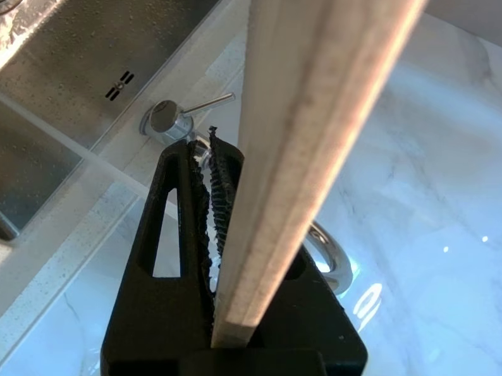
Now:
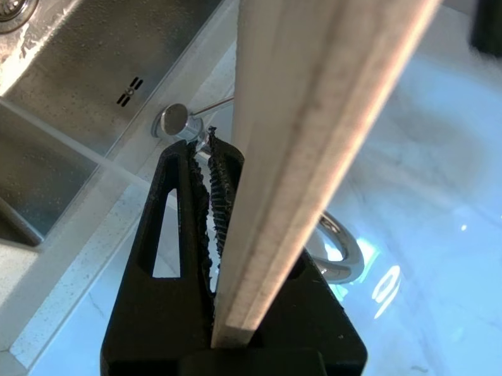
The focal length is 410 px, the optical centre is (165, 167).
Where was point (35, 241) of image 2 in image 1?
[10, 235]
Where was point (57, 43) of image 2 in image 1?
[47, 31]
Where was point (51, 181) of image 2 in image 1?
[31, 173]
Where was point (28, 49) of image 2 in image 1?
[16, 35]
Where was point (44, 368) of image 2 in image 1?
[11, 369]
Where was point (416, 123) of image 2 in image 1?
[411, 137]
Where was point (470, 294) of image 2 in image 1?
[457, 315]
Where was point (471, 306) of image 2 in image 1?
[458, 327]
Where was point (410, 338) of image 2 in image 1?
[393, 357]
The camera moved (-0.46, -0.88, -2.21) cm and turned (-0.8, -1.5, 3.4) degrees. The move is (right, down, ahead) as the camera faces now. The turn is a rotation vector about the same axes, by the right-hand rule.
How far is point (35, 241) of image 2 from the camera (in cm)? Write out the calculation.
Same point in image 1: (10, 235)
Lens distortion: small
With the camera's turn undone = (10, 235) rotated by (0.8, 1.5, -3.4) degrees = (27, 237)
Parallax in x = 27 - 35 = -8 px, too small to triangulate
Estimated depth ≈ 54.1 cm
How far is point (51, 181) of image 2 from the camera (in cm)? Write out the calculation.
Same point in image 1: (31, 173)
Lens distortion: small
With the camera's turn undone = (31, 173) rotated by (0.8, 1.5, -3.4) degrees = (43, 175)
Parallax in x = 43 - 51 = -8 px, too small to triangulate
Estimated depth ≈ 57.5 cm
